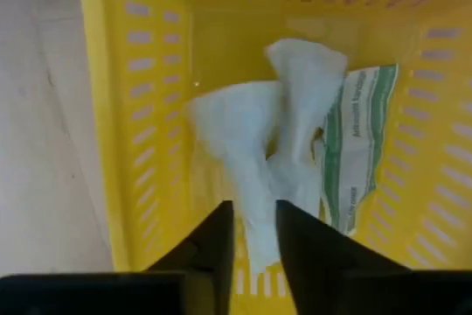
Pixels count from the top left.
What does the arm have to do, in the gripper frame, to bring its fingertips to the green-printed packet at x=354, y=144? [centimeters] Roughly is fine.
right by 4, then up by 2, then forward by 1
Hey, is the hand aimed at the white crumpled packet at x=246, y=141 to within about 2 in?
Yes.
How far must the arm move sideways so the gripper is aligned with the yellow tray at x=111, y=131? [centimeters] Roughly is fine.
left by 4
